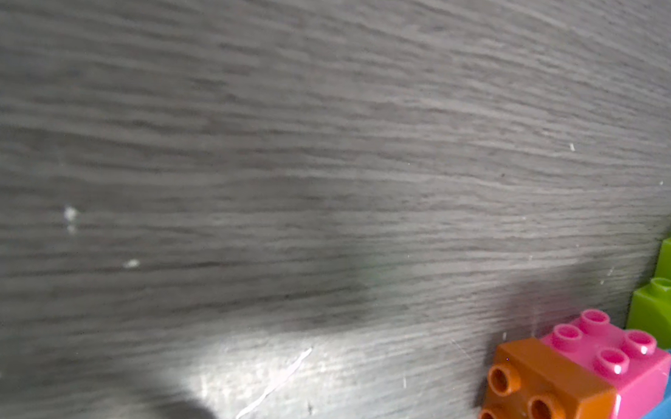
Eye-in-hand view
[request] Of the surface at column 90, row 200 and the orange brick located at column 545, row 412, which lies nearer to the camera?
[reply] surface at column 90, row 200
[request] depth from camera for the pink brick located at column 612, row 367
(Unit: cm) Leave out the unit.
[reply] 11.7
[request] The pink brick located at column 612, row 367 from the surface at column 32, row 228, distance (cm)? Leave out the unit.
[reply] 14.8
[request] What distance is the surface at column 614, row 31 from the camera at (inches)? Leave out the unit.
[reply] 4.9
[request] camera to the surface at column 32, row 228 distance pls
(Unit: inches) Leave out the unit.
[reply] 2.7
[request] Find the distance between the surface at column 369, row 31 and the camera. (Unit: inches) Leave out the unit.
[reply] 3.5
